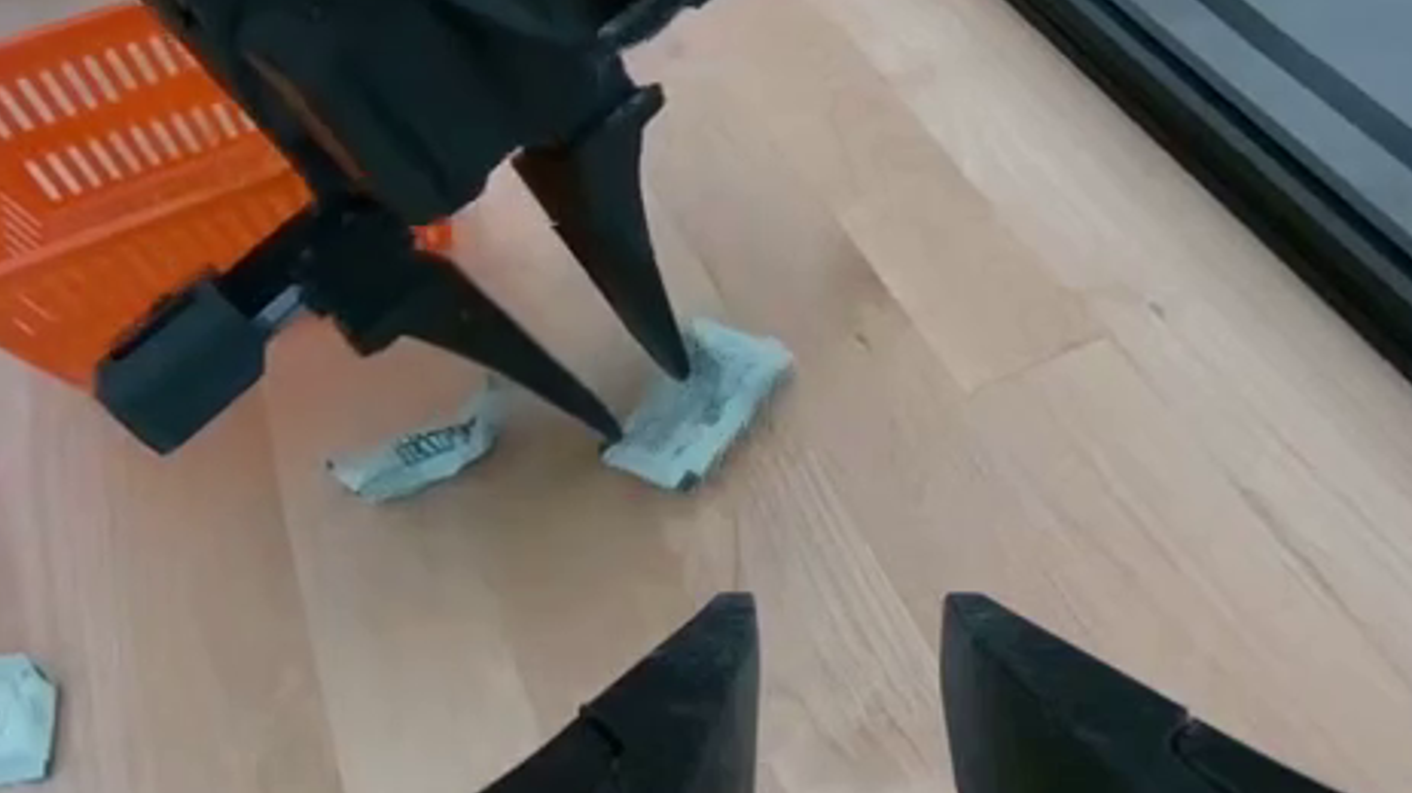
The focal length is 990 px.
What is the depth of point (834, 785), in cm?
22.5
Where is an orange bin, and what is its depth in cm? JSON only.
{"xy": [89, 178], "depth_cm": 34.1}
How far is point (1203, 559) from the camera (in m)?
0.250
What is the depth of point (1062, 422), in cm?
27.5
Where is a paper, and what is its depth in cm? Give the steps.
Location: (388, 474)
Edges: (351, 490), (505, 410)
Span in pixels = sqrt((505 - 351)^2 + (490 - 410)^2) = 174 px
Real span: about 4.7 cm
Distance from the camera = focal length * real span / span in pixels = 990 * 4.7 / 174 = 26.7 cm
